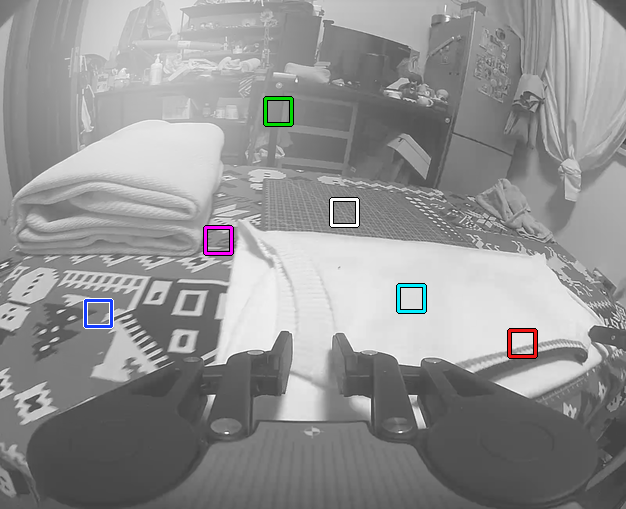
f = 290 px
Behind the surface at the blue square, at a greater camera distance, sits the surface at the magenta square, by 4.5 inches.
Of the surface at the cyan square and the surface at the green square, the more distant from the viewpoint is the surface at the green square.
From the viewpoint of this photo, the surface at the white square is 15.7 inches away.
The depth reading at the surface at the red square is 7.5 inches.
